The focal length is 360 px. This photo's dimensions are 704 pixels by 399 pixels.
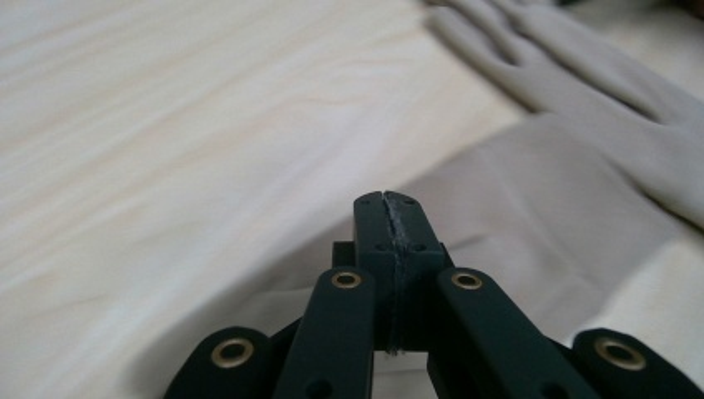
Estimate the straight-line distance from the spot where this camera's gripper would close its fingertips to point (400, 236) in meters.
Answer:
0.030

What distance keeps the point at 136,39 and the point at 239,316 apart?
0.510 ft

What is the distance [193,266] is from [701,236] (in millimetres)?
243

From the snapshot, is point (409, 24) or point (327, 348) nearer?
point (327, 348)

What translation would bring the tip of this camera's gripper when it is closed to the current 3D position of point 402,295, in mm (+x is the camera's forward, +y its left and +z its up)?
(-35, -1, -13)

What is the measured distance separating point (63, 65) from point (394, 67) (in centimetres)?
16.8

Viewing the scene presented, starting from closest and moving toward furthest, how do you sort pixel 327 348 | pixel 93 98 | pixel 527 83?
pixel 327 348 → pixel 93 98 → pixel 527 83

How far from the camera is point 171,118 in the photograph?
0.170 metres

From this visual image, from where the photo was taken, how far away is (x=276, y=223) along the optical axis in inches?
6.13

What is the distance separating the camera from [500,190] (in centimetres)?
17.8

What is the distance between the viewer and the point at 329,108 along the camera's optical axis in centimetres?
18.5

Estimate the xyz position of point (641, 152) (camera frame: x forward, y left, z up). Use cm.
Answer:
(20.0, -16.2, 2.7)

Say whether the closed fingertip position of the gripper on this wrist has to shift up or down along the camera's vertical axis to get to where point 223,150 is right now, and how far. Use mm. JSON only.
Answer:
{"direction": "up", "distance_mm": 30}

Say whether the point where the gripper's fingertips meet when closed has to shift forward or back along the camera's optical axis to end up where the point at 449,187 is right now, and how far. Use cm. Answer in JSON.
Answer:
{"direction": "forward", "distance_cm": 6.1}

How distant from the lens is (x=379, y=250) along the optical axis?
0.080m

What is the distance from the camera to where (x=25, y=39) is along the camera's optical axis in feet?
0.585

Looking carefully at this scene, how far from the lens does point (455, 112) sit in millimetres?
195

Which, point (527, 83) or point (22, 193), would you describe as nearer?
point (22, 193)

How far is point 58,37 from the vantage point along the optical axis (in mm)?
181

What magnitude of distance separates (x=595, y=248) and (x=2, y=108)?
11.03 inches

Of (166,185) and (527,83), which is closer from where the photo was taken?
(166,185)

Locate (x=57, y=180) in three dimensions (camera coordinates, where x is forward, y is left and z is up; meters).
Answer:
(0.150, 0.124, 0.008)

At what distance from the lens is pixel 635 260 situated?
17.1 centimetres

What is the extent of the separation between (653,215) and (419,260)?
17.5 cm

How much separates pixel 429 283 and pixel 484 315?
0.056 feet

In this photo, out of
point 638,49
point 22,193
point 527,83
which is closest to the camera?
point 22,193

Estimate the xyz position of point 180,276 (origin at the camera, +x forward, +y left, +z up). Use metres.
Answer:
(0.141, 0.068, -0.030)
